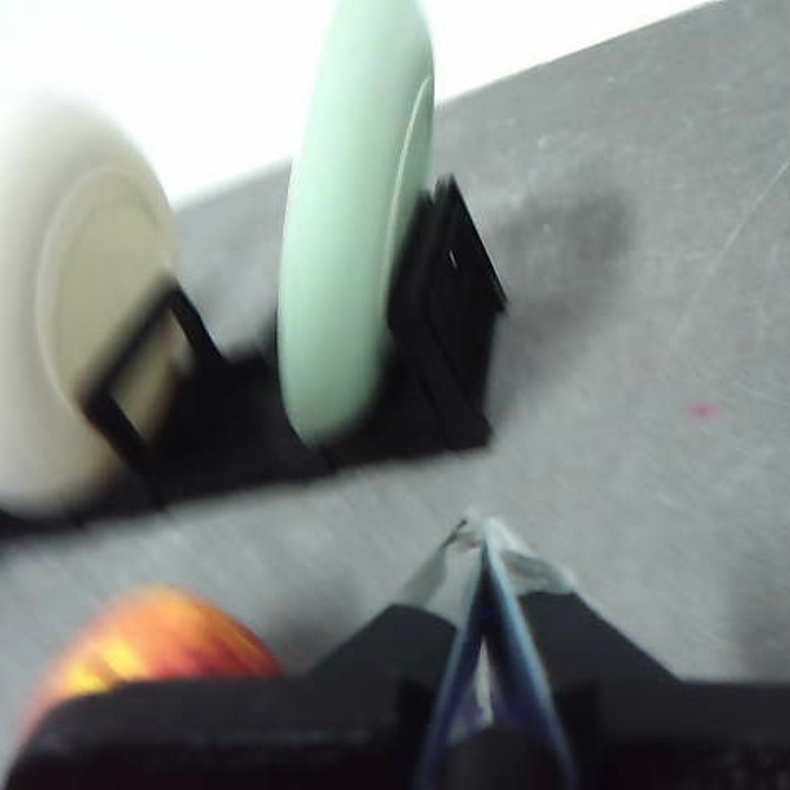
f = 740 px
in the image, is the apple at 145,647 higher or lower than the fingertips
Lower.
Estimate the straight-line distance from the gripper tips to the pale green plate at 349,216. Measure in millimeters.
Roughly 142 millimeters.
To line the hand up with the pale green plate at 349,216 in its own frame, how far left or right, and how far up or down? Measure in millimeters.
Left: 43 millimeters, then up: 39 millimeters.
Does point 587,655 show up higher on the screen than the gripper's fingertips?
No.
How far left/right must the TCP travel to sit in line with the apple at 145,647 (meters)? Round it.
Left: 0.10 meters.
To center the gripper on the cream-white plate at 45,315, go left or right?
Left.
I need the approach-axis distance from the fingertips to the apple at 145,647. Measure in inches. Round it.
Roughly 3 inches.
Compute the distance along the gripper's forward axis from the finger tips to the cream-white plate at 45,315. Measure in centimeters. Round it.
Roughly 19 centimeters.
